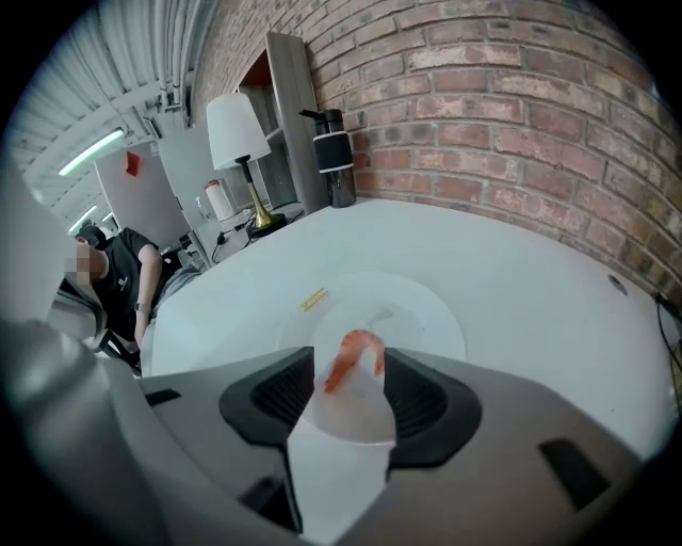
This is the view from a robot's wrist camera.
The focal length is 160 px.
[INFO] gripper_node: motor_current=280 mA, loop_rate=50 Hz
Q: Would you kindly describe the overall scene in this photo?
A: A gripper with black fingertips reaches over a white table, where an orange shrimp-like item sits on a white plate. A red brick wall runs behind the table, with a dark bottle and a lamp nearby. To the left, a person in dark clothing is seated in what looks like an office or workshop.
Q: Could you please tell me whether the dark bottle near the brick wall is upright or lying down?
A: The dark bottle is standing upright.
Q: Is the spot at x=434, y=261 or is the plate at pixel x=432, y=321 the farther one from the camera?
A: the spot at x=434, y=261
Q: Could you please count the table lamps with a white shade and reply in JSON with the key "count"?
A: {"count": 1}
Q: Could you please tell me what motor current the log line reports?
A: The log line reports a motor current of 280 mA.
